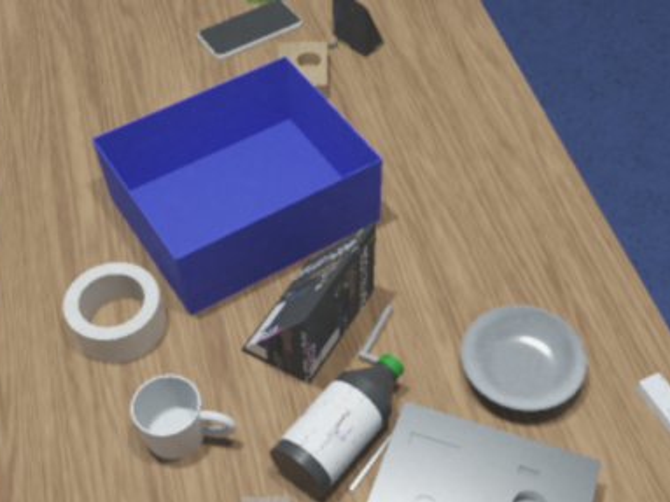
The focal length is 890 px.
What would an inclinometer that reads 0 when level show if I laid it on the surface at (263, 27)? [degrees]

approx. 1°

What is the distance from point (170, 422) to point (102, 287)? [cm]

approx. 19.1 centimeters

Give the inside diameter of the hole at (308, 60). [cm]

approx. 3.5 centimeters

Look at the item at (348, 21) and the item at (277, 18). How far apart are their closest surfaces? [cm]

approx. 5.6 centimeters

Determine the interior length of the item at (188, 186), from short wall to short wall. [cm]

approx. 26.8 centimeters

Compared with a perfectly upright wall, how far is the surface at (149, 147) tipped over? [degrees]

approx. 0°

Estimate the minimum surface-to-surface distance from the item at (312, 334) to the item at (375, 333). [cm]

approx. 2.5 centimeters

